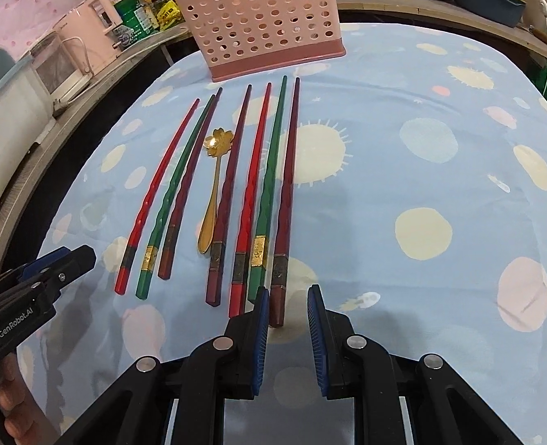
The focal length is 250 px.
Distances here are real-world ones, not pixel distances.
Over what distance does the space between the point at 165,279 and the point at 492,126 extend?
0.975 feet

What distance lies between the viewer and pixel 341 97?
209 millimetres

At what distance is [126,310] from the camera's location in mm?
159

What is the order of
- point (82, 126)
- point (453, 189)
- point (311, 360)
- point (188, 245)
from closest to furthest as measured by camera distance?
point (311, 360) → point (453, 189) → point (188, 245) → point (82, 126)

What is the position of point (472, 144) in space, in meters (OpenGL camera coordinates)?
(0.154, 0.064, -0.146)

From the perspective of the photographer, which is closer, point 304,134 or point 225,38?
point 304,134

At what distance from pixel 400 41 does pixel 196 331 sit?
0.427 meters

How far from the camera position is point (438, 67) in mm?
212

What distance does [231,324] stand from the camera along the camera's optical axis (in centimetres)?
9.1

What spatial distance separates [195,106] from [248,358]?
29.0cm

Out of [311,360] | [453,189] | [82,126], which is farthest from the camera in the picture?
[82,126]

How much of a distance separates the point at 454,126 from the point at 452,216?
0.092 metres

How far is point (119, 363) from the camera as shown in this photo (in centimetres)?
13.8

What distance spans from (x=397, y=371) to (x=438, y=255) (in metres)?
0.081

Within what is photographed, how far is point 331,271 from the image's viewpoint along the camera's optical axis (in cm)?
13.4

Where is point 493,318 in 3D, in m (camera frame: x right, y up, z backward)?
(0.117, -0.051, -0.089)

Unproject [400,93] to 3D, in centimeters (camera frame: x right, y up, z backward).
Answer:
(11.8, 12.4, -19.4)

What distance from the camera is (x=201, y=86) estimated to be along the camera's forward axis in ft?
1.033

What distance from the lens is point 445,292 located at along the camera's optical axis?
10.7cm

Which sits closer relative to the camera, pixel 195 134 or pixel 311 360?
pixel 311 360

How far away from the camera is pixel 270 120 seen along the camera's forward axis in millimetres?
218

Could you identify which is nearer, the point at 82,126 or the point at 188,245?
the point at 188,245

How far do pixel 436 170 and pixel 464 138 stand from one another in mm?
51
